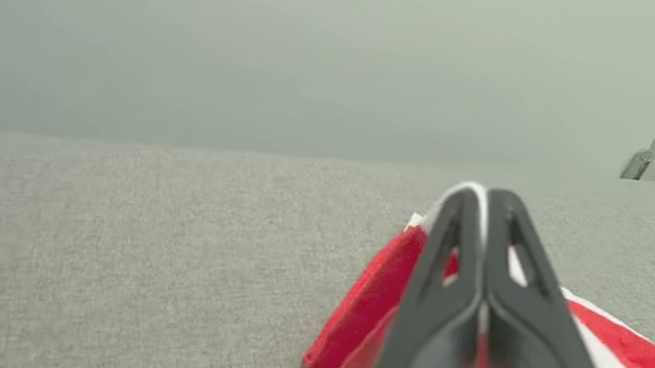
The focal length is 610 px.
Input: Tell me how far into the scene pixel <264, 174> sits, measured from the camera. [mm]
Output: 406
Input: How far is pixel <371, 116> beyond pixel <97, 273> as seen from the camera (mm)?
Output: 454
Input: What depth would a depth sensor at the camera report for pixel <218, 254> (mm)?
Output: 330
Input: Taking depth into account, what's the distance between pixel <218, 254> and pixel <312, 38> (mm)?
Output: 402
Input: Camera distance of pixel <312, 38> (mm)?
Output: 678
Input: Taking depth into account, what's the distance between pixel <264, 174> and pixel <80, 62> (mm)?
Output: 347
